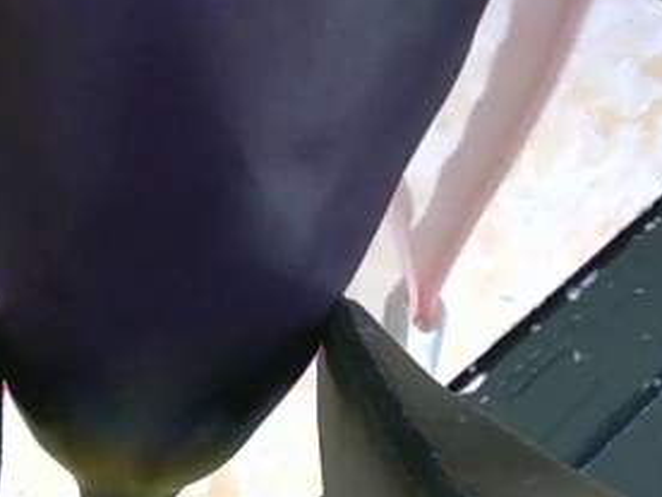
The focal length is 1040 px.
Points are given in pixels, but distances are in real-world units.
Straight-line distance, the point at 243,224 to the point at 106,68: 24 millimeters.
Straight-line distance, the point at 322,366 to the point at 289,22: 48 millimeters.
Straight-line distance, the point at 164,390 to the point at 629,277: 356 millimeters.
